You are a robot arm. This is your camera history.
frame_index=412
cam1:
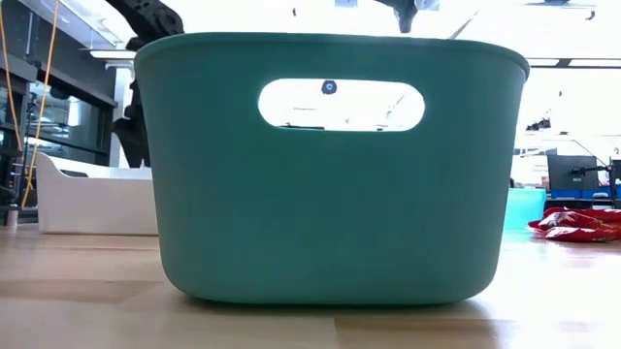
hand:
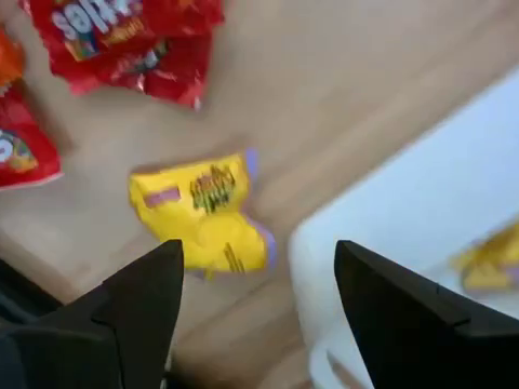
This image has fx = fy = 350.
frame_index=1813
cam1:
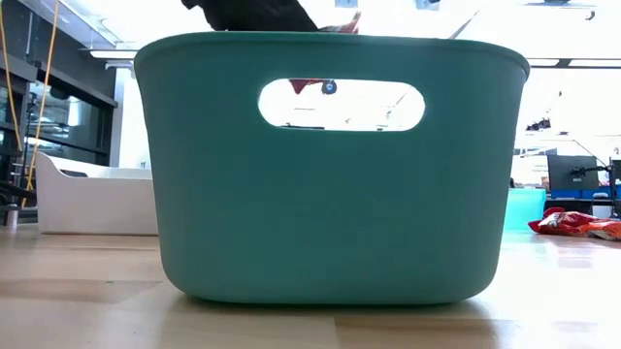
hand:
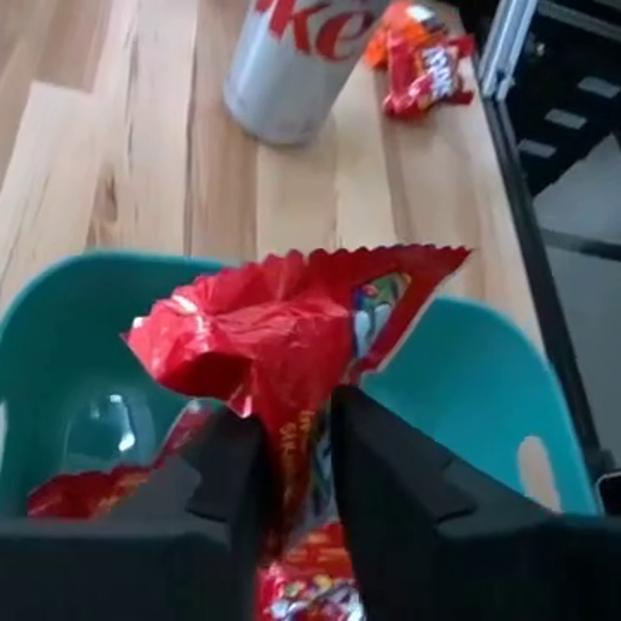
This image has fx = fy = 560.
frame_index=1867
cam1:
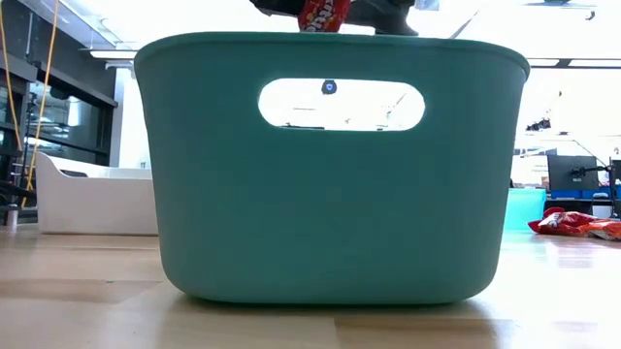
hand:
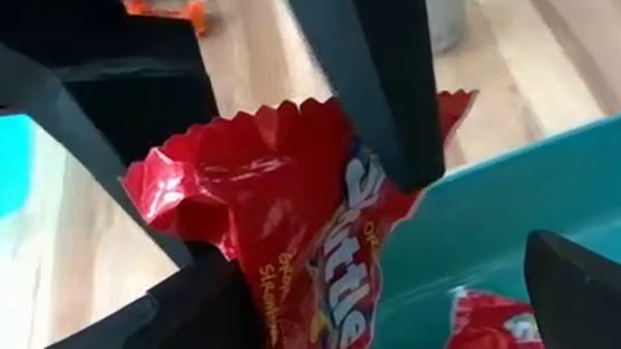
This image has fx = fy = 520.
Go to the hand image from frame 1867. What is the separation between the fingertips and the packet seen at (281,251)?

3.1 cm

